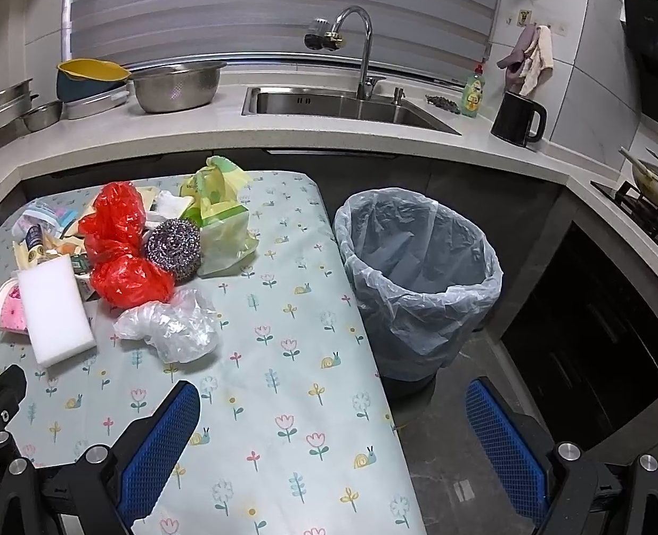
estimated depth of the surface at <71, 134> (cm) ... 61.8
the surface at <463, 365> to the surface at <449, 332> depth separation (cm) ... 78.2
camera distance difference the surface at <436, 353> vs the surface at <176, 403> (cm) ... 32.8
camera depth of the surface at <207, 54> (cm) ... 93.9
